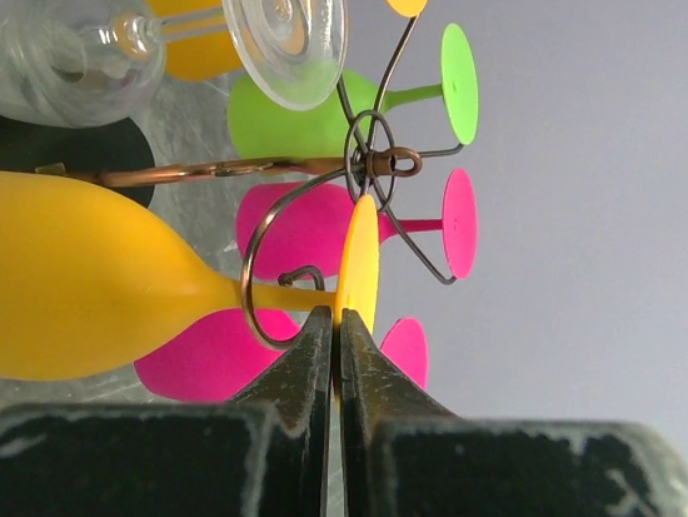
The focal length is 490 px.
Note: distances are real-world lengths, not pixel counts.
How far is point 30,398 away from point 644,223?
668 millimetres

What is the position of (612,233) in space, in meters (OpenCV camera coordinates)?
(0.330, -0.031, 0.599)

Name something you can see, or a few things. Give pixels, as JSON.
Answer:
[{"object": "wine glass rack", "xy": [372, 165]}, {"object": "yellow wine glass", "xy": [56, 291]}]

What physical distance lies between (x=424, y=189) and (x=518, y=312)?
218 millimetres

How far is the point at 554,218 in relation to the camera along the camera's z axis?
62.8 cm

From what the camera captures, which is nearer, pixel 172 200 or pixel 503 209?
pixel 172 200

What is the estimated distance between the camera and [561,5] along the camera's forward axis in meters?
0.558

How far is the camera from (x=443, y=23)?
24.73 inches

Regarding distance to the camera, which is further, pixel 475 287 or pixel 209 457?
pixel 475 287

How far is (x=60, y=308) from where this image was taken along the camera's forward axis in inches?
6.64

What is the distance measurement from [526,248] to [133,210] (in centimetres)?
57.5

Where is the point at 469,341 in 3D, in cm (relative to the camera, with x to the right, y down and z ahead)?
(19.0, 12.5, 73.9)

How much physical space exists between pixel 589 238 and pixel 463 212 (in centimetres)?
35.6

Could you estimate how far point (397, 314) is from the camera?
790 millimetres

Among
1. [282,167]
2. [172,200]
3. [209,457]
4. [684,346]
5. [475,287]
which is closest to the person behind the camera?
[209,457]

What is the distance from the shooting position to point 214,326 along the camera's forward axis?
278 millimetres

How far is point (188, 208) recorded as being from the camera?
0.568 m

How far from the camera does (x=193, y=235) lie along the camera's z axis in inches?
22.62
